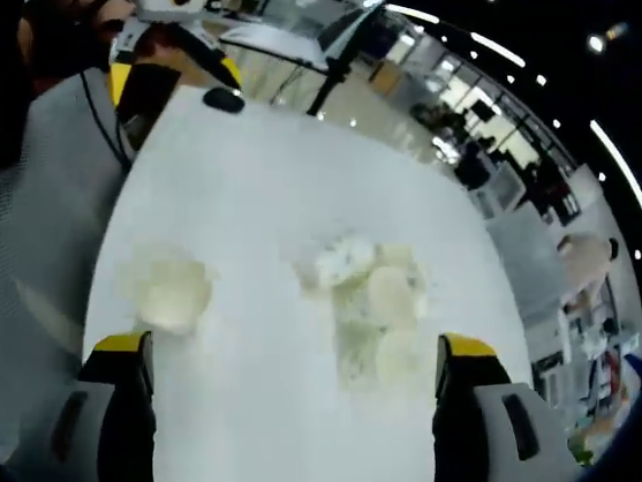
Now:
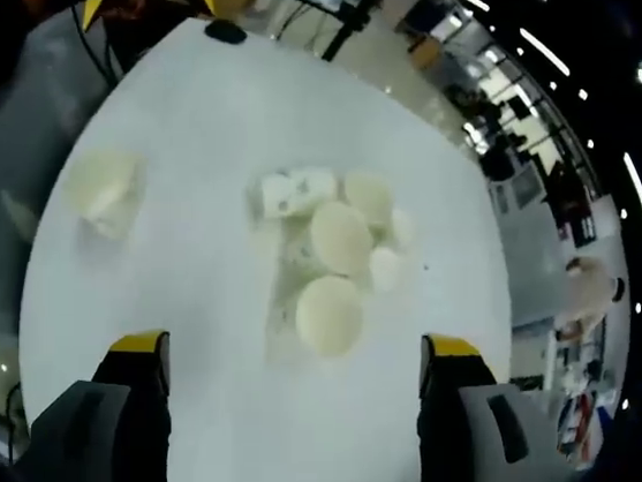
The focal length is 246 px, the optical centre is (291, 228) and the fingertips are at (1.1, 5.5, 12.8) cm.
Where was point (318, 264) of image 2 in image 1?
[378, 322]
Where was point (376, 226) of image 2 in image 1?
[410, 277]
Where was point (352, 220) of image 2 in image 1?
[395, 278]
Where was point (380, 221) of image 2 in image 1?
[412, 273]
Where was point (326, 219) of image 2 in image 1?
[378, 284]
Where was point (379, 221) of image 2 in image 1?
[412, 273]
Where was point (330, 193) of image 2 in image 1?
[370, 258]
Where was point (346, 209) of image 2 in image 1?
[388, 270]
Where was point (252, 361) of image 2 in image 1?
[333, 410]
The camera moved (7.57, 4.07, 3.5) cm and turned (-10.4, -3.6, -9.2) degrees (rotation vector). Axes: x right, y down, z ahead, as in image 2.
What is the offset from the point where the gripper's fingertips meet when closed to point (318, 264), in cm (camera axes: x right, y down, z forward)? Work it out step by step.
In image 1: (378, 322)
Lens distortion: too large to triangulate
Estimated depth ≈ 22.3 cm
Right of the camera = (x - centre x) · depth / focal length = (318 - 291) · 22.3 / 246 = 2.4 cm
Down from the camera = (y - centre y) · depth / focal length = (264 - 228) · 22.3 / 246 = 3.3 cm
Offset = (right, down, depth) - fingertips = (2.4, 3.3, 22.3) - (1.1, 5.5, 12.8) = (1.3, -2.2, 9.5) cm
Between the fingers? no
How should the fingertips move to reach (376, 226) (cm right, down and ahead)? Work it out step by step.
In image 1: (410, 277)
Lens distortion: too large to triangulate
Estimated depth ≈ 26.0 cm
Right of the camera ≈ 9.4 cm
Down from the camera ≈ -0.2 cm
Offset = (right, down, depth) - fingertips = (9.4, -0.2, 26.0) - (1.1, 5.5, 12.8) = (8.3, -5.7, 13.2) cm
Between the fingers? no
